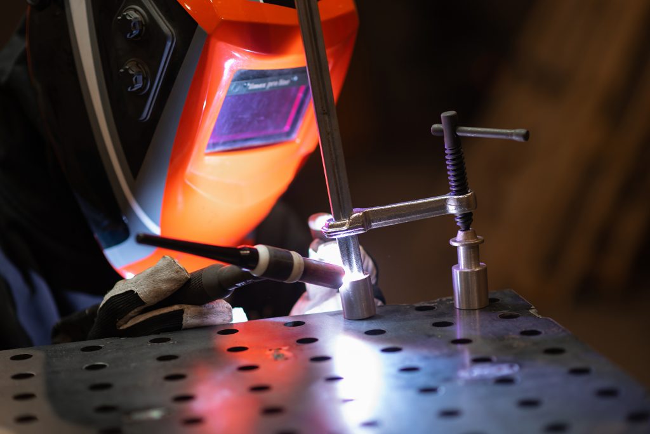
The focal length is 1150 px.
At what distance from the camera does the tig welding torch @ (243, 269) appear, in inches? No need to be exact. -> 36 in.
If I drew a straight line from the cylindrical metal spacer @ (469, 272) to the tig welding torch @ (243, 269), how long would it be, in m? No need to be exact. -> 0.19 m.
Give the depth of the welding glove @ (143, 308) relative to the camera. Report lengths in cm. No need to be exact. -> 99 cm.
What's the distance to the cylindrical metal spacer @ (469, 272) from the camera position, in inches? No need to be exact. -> 38 in.
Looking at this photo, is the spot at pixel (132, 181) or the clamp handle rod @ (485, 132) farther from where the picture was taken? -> The spot at pixel (132, 181).
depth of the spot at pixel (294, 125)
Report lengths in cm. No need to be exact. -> 118 cm.
